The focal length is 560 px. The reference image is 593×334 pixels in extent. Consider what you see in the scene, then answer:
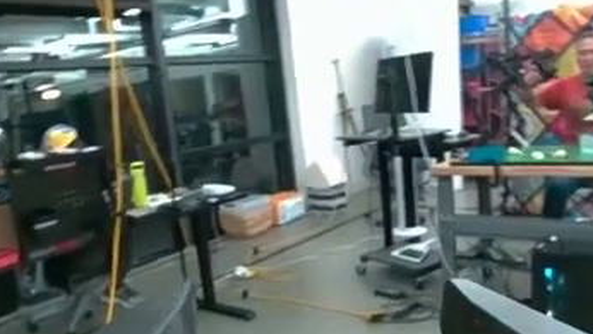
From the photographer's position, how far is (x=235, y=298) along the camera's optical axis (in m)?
3.701

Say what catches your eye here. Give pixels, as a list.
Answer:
- person (569, 96)

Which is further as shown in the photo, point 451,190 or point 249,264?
point 249,264

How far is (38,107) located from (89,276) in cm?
127.0

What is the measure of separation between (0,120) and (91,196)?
152.2 centimetres

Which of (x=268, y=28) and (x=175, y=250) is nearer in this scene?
(x=175, y=250)

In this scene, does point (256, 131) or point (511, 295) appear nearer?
point (511, 295)

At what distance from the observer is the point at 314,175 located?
596.3 centimetres

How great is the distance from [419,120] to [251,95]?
252.5 cm

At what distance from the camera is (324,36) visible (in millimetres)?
5797

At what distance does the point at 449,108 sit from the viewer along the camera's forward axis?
537.9cm

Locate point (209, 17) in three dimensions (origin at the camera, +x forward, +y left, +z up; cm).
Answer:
(533.3, 82.3, 139.8)

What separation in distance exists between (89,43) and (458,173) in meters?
2.831

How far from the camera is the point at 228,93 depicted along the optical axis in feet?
18.004

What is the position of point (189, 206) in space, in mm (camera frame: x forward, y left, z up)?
(3064, 597, -222)

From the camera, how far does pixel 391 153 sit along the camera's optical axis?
142.88 inches

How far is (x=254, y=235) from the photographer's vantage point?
5.268 meters

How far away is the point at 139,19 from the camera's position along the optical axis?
4.521 m
